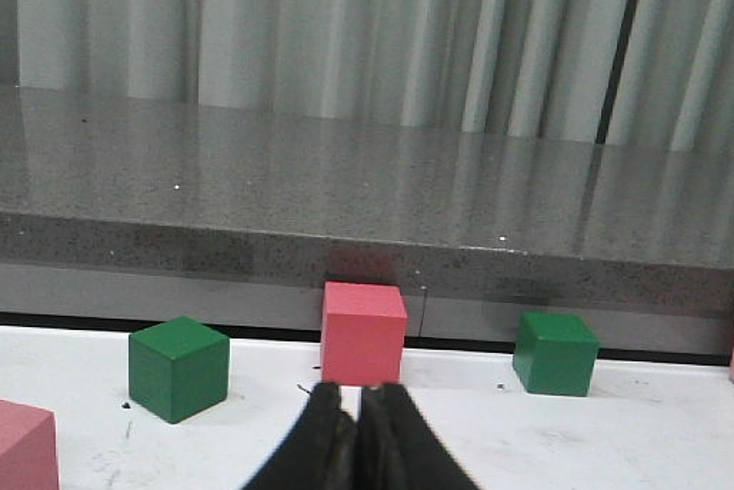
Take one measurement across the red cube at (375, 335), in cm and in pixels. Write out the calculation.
Actual size ≈ 6.1 cm
Edge pixels: (322, 333), (405, 337)
Size in pixels = √((405 − 322)² + (337 − 333)²) = 83 px
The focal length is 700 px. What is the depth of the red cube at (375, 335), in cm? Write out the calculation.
Distance from the camera = focal length × actual size / size in pixels = 700 × 6.1 / 83 = 51.4 cm
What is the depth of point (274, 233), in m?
0.55
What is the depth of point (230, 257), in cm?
56.0
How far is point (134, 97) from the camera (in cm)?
110.0
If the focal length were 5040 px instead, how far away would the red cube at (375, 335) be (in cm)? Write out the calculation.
Distance from the camera = focal length × actual size / size in pixels = 5040 × 6.1 / 83 = 370.4 cm
